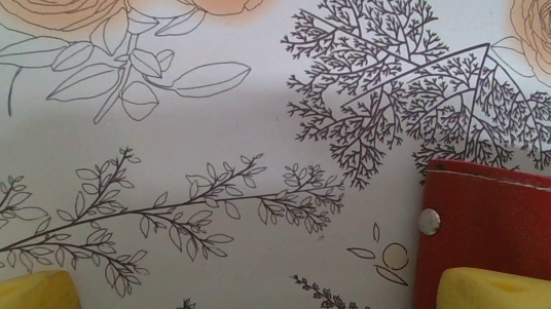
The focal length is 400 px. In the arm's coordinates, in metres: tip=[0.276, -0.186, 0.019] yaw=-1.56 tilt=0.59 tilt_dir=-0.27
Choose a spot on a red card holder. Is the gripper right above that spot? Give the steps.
Red card holder: pixel (511, 222)
Going straight down, the gripper lands at: (264, 276)
Gap right in the picture ≈ 0.058 m
Gap up in the picture ≈ 0.012 m
Picture right, in the arm's axes = (cos(yaw), sin(yaw)) = (cos(-1.56), sin(-1.56)) = (0.011, -1.000)
Picture up, in the arm's axes = (-sin(yaw), cos(yaw)) = (1.000, 0.011)
Move = gap right · picture right + gap up · picture up = 0.058 · (0.011, -1.000) + 0.012 · (1.000, 0.011) = (0.013, -0.058) m
Target = tip + move = (0.276, -0.186) + (0.013, -0.058) = (0.289, -0.244) m
Distance to move = √(0.013² + (-0.058)²) = 0.059 m
Lined up (within 0.02 m)? 0.059 ≥ 0.02, so no
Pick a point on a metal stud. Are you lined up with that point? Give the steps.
Metal stud: pixel (429, 219)
Going straight down, the gripper lands at: (264, 276)
Gap right in the picture ≈ 0.042 m
Gap up in the picture ≈ 0.014 m
Picture right, in the arm's axes = (cos(yaw), sin(yaw)) = (cos(-1.56), sin(-1.56)) = (0.011, -1.000)
Picture up, in the arm's axes = (-sin(yaw), cos(yaw)) = (1.000, 0.011)
Move = gap right · picture right + gap up · picture up = 0.042 · (0.011, -1.000) + 0.014 · (1.000, 0.011) = (0.014, -0.042) m
Target = tip + move = (0.276, -0.186) + (0.014, -0.042) = (0.290, -0.228) m
Distance to move = √(0.014² + (-0.042)²) = 0.044 m
Lined up (within 0.02 m)? 0.044 ≥ 0.02, so no
